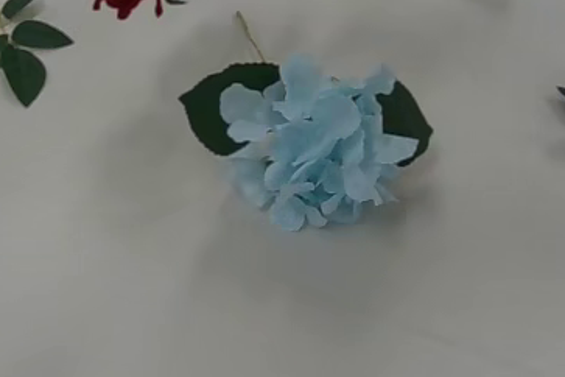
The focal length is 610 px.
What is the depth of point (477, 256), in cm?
50.1
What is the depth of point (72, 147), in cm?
52.6
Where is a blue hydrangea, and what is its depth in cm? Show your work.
Location: (308, 147)
Edges: (231, 157), (382, 127)
Apparent size = sqrt((382 - 231)^2 + (157 - 127)^2) = 154 px
Physical size ≈ 11.7 cm
Depth = focal length * physical size / apparent size = 610 * 11.7 / 154 = 46.3 cm
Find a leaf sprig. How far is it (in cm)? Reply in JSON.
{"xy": [25, 73], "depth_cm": 56.6}
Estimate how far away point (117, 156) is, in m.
0.524
